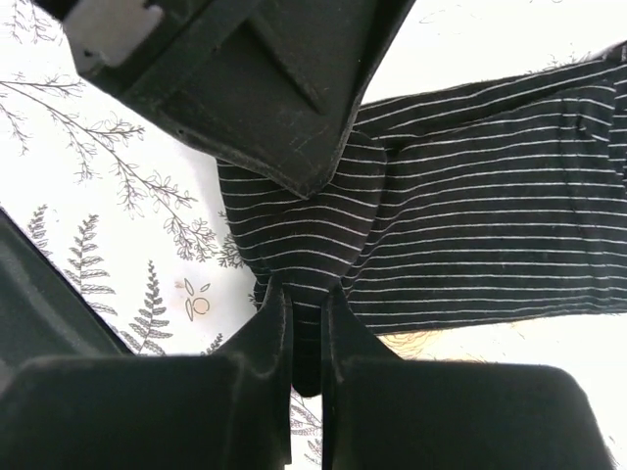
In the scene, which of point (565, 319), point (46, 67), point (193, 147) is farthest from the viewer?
point (565, 319)

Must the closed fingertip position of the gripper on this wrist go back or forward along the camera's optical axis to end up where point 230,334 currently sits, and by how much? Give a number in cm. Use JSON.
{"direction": "forward", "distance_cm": 1.9}

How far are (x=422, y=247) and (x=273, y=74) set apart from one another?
93mm

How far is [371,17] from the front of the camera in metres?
0.08

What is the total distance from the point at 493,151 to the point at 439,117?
2.4 cm

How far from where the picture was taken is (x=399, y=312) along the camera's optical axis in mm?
157

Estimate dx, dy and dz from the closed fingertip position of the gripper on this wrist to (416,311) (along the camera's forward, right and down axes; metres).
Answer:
(0.007, 0.043, 0.010)

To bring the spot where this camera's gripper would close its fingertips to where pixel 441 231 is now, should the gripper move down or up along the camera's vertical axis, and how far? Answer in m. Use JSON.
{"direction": "up", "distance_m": 0.022}

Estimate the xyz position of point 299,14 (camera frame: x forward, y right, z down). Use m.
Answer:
(0.071, -0.003, -0.042)

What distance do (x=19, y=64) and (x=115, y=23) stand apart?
13.5 cm

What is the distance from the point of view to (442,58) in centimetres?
14.5

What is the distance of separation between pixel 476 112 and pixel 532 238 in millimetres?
53

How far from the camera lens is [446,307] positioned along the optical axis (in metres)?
0.15

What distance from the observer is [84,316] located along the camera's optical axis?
164 mm

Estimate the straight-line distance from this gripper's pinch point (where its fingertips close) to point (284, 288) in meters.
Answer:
0.03

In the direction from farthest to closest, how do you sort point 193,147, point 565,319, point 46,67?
point 565,319
point 46,67
point 193,147

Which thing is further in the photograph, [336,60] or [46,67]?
[46,67]

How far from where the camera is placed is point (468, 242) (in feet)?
0.49

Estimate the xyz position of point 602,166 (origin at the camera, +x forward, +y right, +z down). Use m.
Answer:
(0.145, 0.110, -0.028)

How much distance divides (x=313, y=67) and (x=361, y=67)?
1.7 centimetres

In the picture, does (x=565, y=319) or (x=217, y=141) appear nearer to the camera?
(x=217, y=141)

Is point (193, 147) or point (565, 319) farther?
point (565, 319)

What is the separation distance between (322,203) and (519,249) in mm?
82

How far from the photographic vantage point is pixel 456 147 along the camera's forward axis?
142 mm

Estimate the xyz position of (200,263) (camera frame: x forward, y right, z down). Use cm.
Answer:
(16.0, -4.7, 1.0)

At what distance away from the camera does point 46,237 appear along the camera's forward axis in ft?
0.51

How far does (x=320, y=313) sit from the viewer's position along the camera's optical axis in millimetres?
115
